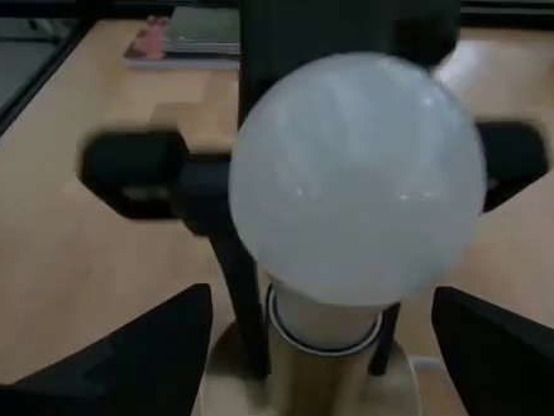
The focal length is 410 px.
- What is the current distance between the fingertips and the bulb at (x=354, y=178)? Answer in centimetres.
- The bulb at (x=354, y=178) is 4.0 centimetres away.
